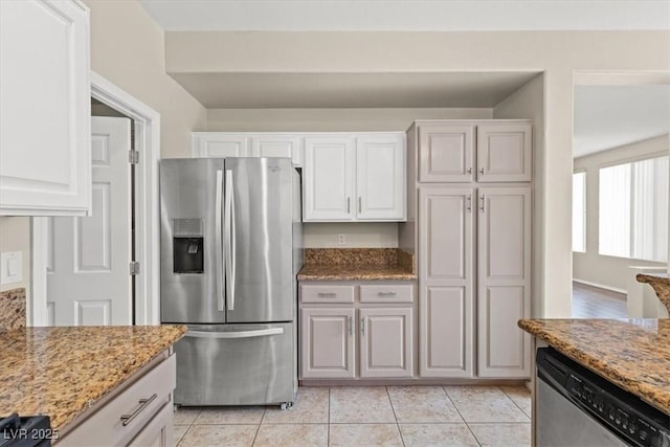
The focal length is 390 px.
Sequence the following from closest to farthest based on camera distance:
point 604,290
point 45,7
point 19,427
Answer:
point 19,427 < point 45,7 < point 604,290

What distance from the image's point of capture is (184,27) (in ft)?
9.01

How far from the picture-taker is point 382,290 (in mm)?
3004

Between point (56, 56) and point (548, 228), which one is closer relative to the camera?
point (56, 56)

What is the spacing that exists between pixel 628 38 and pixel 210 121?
339 cm

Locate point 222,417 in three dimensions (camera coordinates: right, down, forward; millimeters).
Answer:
(-767, 1320, 2674)

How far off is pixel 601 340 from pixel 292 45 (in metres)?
2.53

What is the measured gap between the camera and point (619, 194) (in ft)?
23.7

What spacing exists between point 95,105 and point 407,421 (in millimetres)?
3006

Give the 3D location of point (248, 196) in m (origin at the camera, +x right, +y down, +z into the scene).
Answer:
(-0.59, -0.19, 2.68)

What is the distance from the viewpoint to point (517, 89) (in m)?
3.18

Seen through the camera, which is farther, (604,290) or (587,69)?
(604,290)

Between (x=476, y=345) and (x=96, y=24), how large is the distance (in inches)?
125

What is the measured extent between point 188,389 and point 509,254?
99.3 inches

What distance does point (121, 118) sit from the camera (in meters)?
2.44

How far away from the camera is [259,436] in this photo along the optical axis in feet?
8.03

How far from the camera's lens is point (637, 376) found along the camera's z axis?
1005mm

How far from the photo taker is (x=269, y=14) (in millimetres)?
2562

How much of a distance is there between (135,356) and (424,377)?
235cm

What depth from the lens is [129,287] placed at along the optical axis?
8.06 feet

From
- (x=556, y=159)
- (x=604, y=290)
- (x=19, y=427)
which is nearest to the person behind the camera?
(x=19, y=427)

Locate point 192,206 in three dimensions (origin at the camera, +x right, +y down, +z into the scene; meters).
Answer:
(-0.97, -0.11, 2.67)
